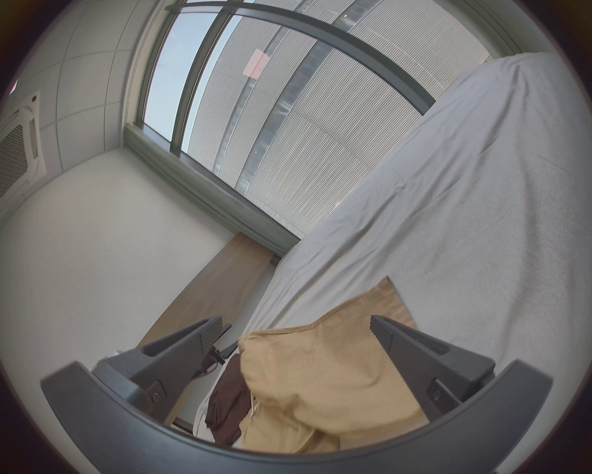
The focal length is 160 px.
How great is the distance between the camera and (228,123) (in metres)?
1.069

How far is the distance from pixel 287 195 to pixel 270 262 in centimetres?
62.9

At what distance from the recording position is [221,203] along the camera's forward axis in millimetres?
1280

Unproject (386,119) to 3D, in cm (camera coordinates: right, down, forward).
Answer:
(56.5, -73.6, 77.5)

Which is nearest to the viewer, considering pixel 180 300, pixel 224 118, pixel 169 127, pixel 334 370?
pixel 334 370

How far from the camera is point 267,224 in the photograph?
4.374ft

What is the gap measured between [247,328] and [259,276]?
0.461 meters

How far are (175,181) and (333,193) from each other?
147.5 centimetres

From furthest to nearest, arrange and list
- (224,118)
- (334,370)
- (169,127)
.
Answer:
(169,127), (224,118), (334,370)

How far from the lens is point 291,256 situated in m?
1.194

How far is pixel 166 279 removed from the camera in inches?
36.00

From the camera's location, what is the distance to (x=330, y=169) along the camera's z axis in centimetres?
106.7

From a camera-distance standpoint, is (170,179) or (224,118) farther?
(170,179)

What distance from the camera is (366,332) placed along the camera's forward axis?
231 mm

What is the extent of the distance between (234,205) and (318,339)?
1.219 m

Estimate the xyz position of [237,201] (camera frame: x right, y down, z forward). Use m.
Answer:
(-0.494, -0.300, 1.289)

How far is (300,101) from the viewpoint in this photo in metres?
0.866

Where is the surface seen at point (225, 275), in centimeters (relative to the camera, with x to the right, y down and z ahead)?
(-52.8, 28.5, 113.4)

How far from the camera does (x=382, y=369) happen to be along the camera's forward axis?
161 millimetres

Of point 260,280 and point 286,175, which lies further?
point 260,280

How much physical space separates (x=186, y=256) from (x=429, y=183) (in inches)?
57.21

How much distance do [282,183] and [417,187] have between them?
102.7cm

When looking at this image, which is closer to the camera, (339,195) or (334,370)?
(334,370)
